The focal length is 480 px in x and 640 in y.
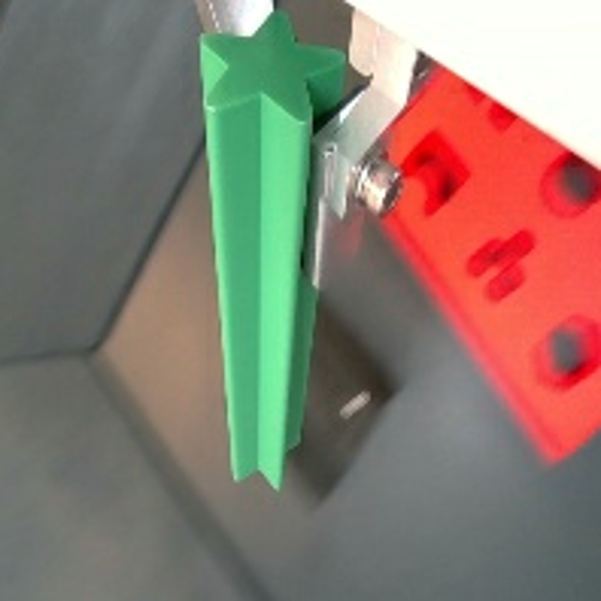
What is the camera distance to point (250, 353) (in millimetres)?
159

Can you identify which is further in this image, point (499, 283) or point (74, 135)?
point (74, 135)

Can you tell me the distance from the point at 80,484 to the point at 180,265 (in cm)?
21.1

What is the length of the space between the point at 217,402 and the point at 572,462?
1.086ft

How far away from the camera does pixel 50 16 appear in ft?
1.430

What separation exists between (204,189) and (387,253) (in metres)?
0.205

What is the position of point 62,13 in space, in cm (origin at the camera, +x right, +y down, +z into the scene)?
(-22.7, -20.5, 43.7)

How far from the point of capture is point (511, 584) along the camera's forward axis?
0.406 meters

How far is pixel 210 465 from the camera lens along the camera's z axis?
0.511 metres

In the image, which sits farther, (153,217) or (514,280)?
(153,217)

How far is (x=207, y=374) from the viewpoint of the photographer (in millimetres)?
512

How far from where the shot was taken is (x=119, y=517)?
19.34 inches

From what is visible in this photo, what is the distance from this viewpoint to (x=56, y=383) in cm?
54.3

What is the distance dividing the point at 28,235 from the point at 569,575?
570mm

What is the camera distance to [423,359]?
17.03 inches

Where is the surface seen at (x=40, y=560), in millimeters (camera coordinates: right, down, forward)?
(-265, 199, 460)

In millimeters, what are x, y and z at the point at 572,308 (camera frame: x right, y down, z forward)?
(193, 4, 348)

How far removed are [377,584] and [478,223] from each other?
264 mm

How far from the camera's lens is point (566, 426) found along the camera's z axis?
0.349 meters

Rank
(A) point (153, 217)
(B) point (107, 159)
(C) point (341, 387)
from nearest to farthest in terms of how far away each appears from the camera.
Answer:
(C) point (341, 387), (B) point (107, 159), (A) point (153, 217)

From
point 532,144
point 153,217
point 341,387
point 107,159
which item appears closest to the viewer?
point 532,144

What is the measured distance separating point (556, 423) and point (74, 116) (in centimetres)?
48.0

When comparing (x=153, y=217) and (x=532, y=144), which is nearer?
(x=532, y=144)
